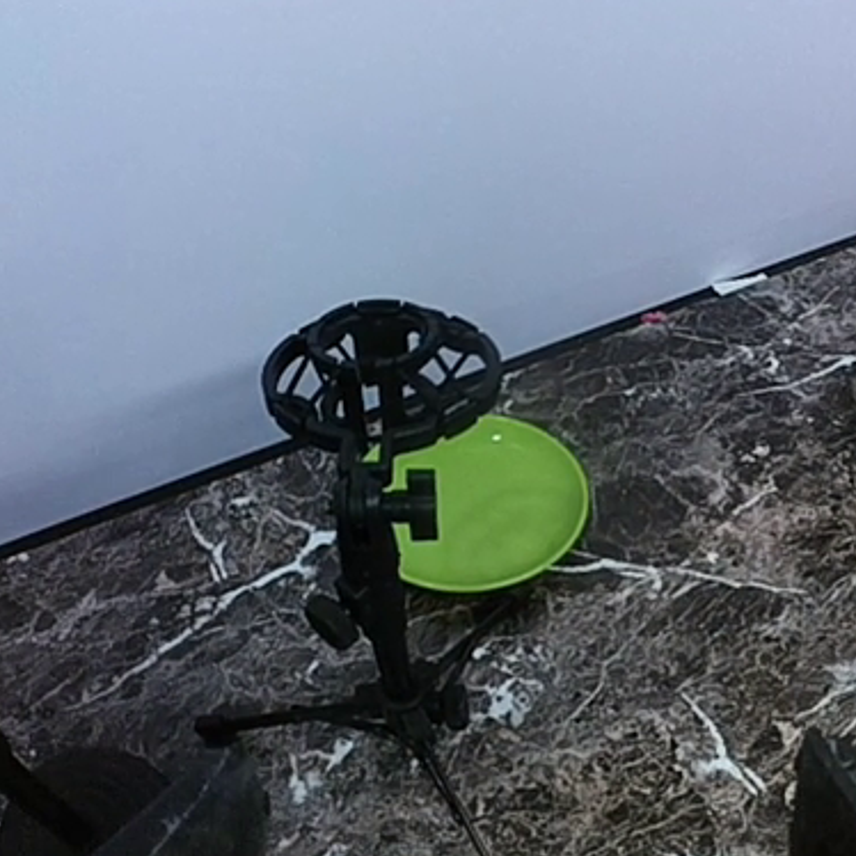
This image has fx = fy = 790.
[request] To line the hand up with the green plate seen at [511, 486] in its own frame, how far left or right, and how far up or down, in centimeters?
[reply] left 0.4 cm, down 18.4 cm
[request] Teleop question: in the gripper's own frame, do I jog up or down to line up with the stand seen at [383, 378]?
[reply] down
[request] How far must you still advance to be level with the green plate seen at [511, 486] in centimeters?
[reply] 37.3 cm
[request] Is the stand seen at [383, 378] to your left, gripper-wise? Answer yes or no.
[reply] yes
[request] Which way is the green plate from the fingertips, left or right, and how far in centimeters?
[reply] left 0.4 cm
